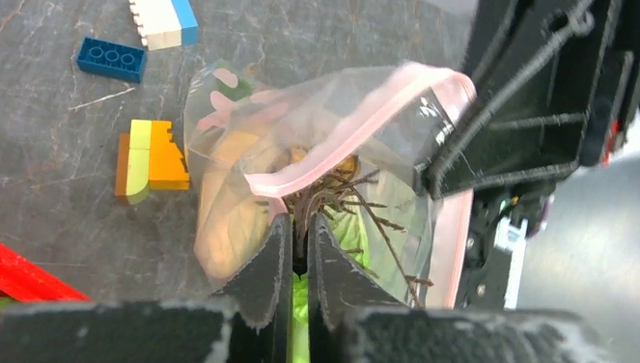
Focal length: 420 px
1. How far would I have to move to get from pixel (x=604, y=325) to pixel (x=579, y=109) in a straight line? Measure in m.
0.476 metres or so.
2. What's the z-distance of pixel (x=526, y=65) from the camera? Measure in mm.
It's 161 millimetres away.
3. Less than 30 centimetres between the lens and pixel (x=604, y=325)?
No
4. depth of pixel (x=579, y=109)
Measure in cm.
Pixel (x=579, y=109) sits about 17.9 centimetres away.
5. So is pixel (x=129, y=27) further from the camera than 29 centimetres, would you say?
Yes
